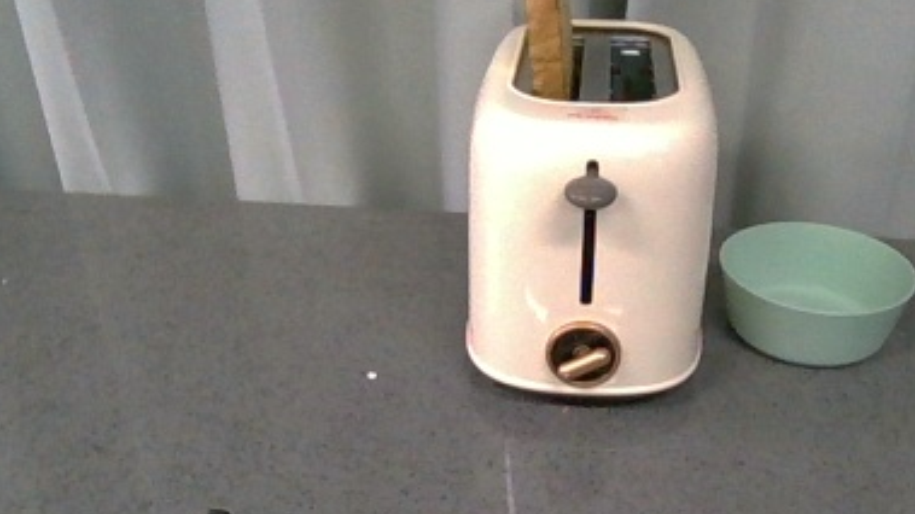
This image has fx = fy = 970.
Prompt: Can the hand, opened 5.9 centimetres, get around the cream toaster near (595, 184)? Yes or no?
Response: No.

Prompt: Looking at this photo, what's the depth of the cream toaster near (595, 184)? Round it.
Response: 45 centimetres.

